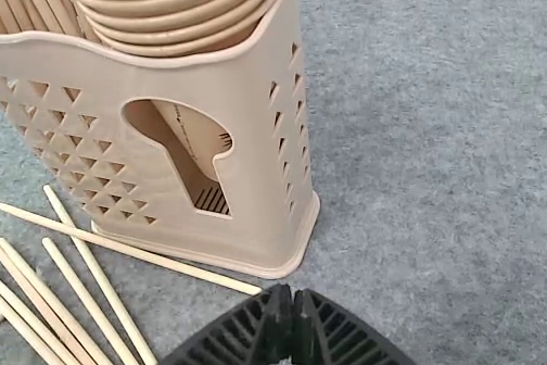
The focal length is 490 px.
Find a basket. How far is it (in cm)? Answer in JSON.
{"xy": [245, 151], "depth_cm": 20.8}
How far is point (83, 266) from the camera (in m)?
0.305
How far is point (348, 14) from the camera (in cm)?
45.5
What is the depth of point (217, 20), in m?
0.165
